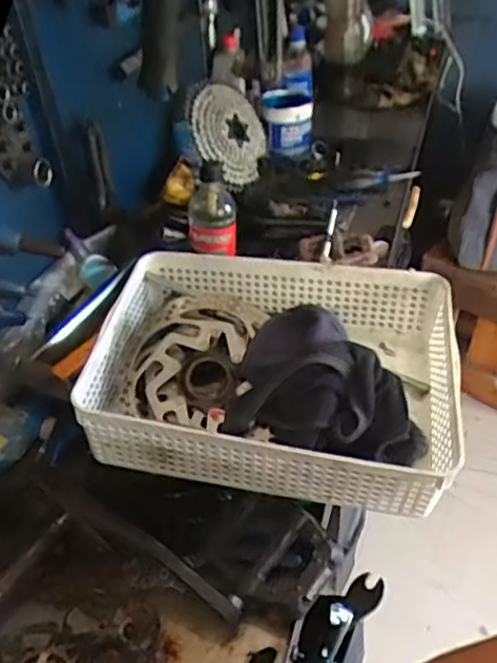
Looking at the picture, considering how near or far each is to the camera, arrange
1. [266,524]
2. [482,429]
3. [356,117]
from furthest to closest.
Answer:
[482,429] → [356,117] → [266,524]

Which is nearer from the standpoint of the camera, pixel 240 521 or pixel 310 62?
pixel 240 521

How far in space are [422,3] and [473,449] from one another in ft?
3.57

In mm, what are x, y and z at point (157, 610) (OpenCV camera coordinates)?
(-85, 260, 571)

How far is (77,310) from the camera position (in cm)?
85.9

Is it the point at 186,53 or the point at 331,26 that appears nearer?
the point at 186,53

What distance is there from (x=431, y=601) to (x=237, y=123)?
1.06 meters

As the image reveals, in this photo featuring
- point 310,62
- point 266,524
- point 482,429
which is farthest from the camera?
point 482,429

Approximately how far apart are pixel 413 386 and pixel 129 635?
1.176 ft

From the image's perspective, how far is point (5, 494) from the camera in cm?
63.5

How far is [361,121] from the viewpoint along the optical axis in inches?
56.31

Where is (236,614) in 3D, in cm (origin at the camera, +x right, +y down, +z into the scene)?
(-1.0, 25.0, 54.5)

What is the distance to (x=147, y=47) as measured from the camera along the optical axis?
2.111ft

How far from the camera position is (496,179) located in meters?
1.56

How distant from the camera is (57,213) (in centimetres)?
83.1

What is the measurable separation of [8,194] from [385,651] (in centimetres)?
121.9

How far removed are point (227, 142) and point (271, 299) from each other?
1.671 feet

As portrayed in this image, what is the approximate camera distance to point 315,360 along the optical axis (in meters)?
0.55

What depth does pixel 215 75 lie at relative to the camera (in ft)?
4.04

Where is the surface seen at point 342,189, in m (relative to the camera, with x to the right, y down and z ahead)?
(0.157, -0.238, 1.083)

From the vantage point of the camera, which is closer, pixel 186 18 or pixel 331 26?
pixel 186 18

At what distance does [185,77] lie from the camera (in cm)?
108.3

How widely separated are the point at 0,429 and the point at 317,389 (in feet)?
1.19
